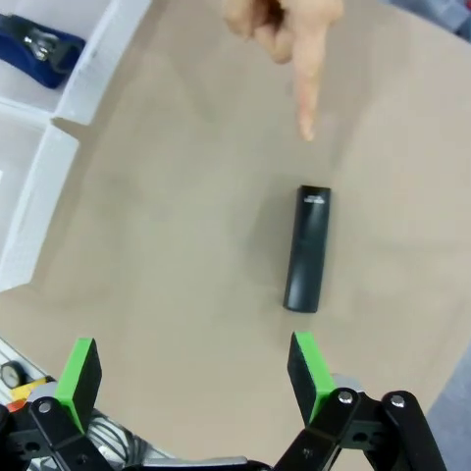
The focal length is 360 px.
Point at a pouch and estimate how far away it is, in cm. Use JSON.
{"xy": [26, 44], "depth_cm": 33.0}
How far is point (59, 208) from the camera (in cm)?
41.7
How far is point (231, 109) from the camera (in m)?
0.35
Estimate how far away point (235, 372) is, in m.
0.36
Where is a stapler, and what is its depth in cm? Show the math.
Position in the image: (307, 248)
Opposite edges: (300, 312), (316, 187)
Apparent span = √((316 - 300)² + (312 - 187)²) = 126 px
Physical span ≈ 11.2 cm
Depth = focal length · physical span / apparent span = 360 · 11.2 / 126 = 32.0 cm
